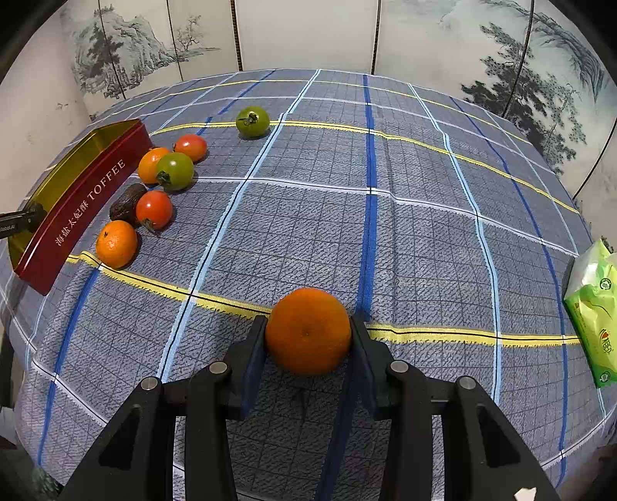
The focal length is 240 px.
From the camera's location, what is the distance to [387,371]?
0.235 ft

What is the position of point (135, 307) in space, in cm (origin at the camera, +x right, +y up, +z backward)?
(-11.9, -3.2, -13.1)

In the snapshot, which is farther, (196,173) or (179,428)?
(196,173)

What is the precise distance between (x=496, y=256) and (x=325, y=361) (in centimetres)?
16.4

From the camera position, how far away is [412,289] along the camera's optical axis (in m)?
0.137

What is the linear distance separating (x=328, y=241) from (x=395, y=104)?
305 mm

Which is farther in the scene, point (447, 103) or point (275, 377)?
point (447, 103)

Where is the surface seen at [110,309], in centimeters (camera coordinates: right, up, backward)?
(-14.7, -3.6, -12.9)

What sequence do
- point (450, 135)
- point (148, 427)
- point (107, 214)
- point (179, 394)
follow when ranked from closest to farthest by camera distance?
point (148, 427) → point (179, 394) → point (107, 214) → point (450, 135)

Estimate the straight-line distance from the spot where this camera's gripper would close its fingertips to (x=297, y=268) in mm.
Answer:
37

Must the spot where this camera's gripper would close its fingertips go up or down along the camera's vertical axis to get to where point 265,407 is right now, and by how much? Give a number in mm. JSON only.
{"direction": "down", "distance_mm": 39}

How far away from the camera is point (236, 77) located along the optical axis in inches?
16.09

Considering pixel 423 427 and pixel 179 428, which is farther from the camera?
pixel 179 428

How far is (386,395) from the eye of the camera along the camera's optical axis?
6.4cm

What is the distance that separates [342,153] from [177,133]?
0.230m

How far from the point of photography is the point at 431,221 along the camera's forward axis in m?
0.166

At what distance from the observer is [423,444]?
41mm

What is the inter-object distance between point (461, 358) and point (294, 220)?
0.145 metres

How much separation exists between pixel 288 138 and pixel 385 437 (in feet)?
0.879

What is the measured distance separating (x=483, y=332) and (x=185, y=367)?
0.610 feet

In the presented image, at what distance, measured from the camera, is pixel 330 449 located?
0.092m

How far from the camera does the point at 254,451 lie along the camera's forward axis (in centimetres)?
9.1

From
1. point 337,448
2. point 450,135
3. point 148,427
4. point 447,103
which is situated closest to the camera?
point 148,427

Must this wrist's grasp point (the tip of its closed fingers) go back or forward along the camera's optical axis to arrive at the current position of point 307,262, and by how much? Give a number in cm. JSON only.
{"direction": "forward", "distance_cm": 2.0}

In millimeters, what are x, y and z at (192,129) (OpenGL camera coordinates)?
(-154, 178, -257)

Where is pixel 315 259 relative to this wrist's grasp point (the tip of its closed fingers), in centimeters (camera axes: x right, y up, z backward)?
(0.4, 3.8, -2.1)

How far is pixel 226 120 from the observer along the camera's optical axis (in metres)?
0.265
